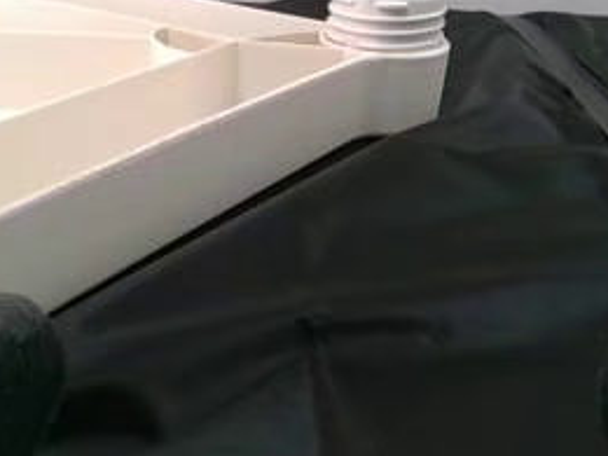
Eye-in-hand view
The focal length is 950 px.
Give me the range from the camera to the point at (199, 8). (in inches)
17.8in
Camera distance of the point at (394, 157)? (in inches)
13.9in
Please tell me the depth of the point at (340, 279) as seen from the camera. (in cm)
26.3cm
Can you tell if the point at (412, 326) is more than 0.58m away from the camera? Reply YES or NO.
NO
